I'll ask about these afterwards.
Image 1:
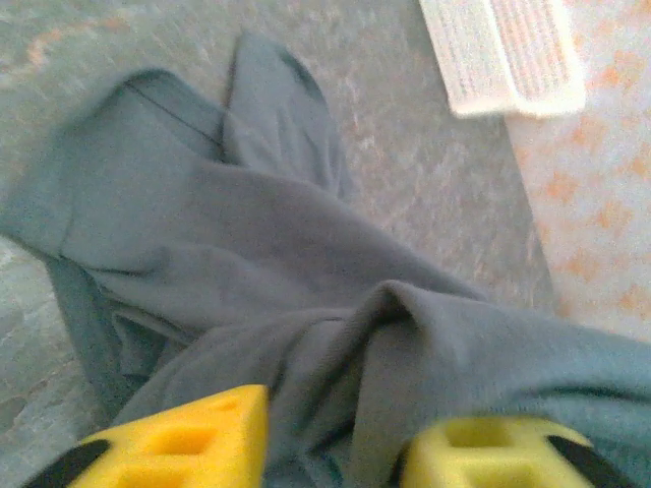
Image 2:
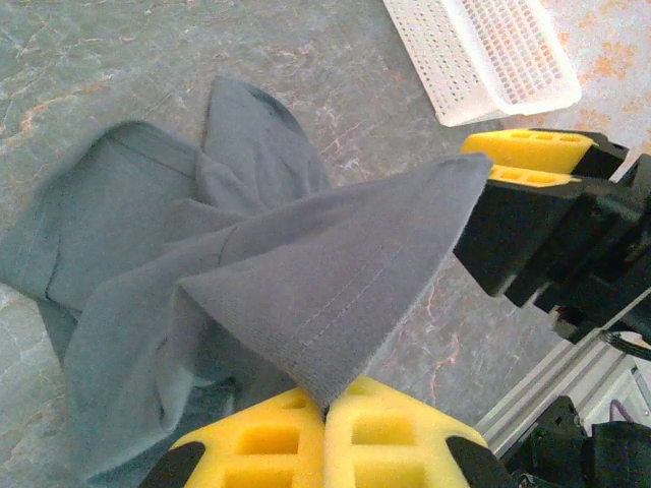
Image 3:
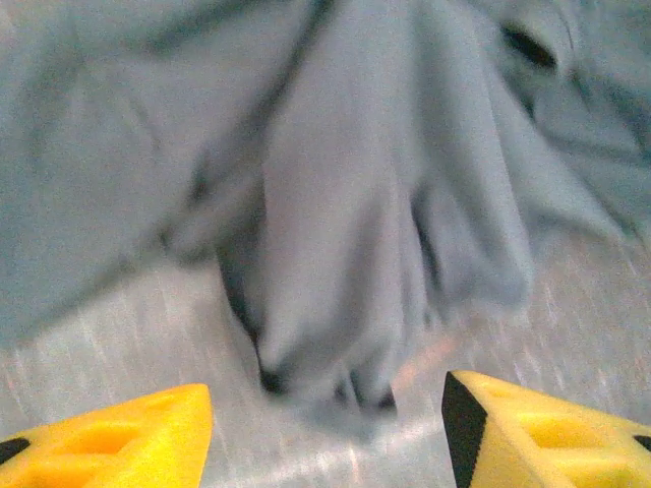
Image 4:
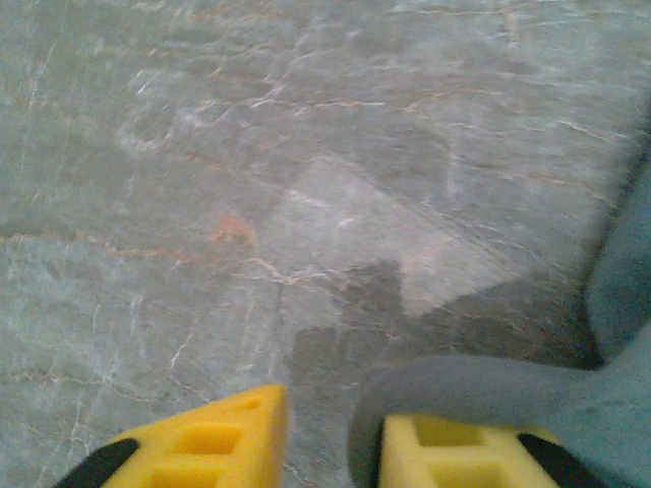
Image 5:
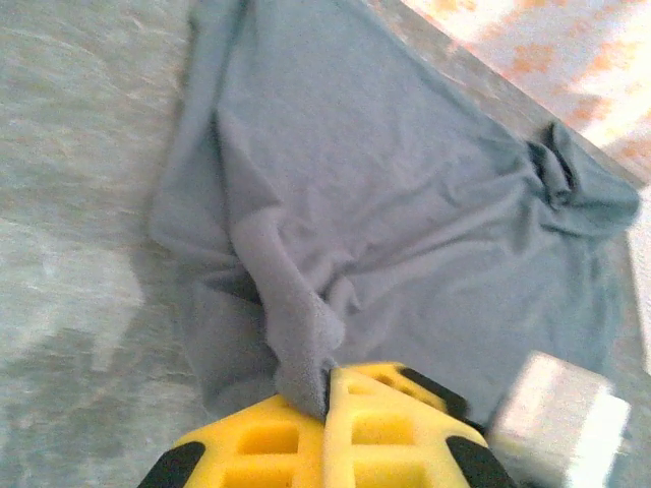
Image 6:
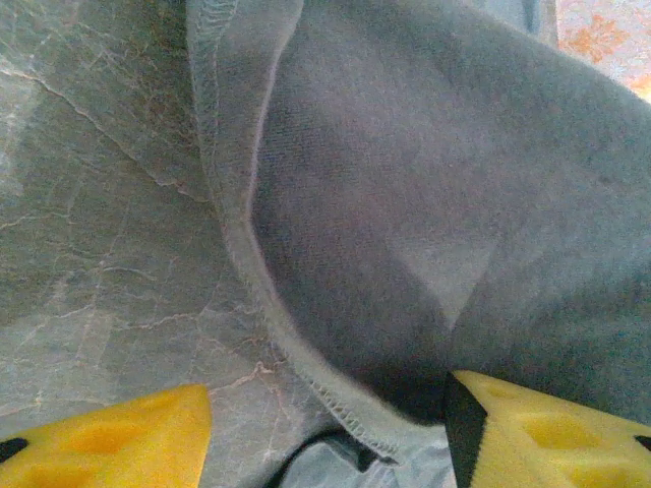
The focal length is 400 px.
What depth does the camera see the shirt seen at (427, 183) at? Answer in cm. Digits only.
10.1
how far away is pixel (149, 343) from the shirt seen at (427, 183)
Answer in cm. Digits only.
11.1
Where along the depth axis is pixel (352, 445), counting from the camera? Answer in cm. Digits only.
26.3
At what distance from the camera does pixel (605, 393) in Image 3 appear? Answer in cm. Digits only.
28.5
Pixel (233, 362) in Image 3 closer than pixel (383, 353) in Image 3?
No.
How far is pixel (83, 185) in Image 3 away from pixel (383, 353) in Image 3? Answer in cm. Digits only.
19.0
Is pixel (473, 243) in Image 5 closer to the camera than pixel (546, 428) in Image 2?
Yes.
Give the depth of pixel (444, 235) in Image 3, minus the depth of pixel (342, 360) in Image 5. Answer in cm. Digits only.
-5.0
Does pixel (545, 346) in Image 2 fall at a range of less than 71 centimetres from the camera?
Yes.
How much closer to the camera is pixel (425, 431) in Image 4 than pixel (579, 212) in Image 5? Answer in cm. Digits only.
44.3
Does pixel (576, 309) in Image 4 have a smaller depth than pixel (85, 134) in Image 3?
Yes.
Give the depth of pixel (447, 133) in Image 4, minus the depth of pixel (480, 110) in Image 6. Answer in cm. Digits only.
5.7
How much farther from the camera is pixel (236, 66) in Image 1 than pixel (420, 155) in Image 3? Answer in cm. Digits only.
14.9
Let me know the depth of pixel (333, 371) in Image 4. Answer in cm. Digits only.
15.1
